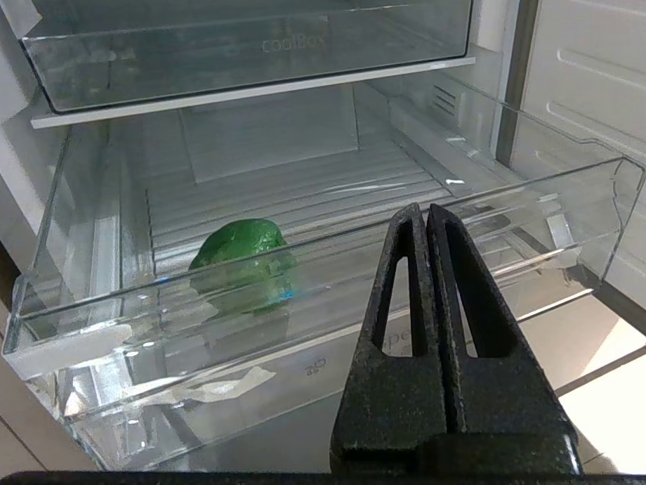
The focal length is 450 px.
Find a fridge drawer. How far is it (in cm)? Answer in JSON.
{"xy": [136, 39], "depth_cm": 37.3}
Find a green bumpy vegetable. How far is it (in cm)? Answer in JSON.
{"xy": [246, 287], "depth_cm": 25.1}
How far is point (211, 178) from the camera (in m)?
0.54
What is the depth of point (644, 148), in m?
0.36
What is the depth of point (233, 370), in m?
0.28
